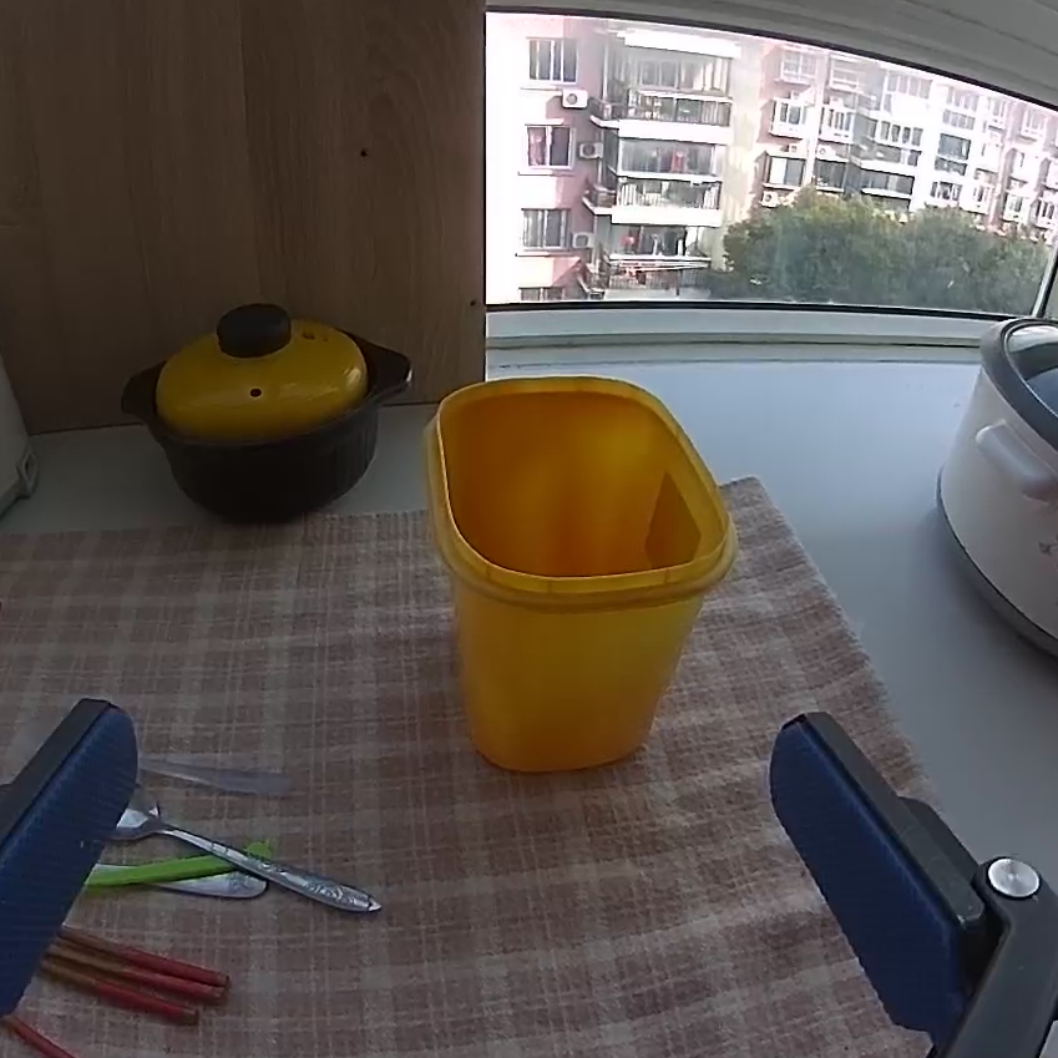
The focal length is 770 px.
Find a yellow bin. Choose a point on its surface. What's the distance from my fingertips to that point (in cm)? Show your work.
Where the fingertips would meet: pixel (453, 695), depth ≈ 12.9 cm
Yellow bin: pixel (581, 525), depth ≈ 41.4 cm
Forward = object depth - fingertip depth = 41.4 - 12.9 = 28.5 cm
Right of the fingertips ≈ 7.2 cm
Down from the fingertips ≈ -1.4 cm
Total distance = √(forward² + right² + down²) = √(28.5² + 7.2² + (-1.4)²) = 29.4 cm
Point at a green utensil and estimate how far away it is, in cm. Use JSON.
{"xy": [193, 862], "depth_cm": 30.6}
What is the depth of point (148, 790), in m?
0.34
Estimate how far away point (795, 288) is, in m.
0.73
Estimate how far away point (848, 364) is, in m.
0.69
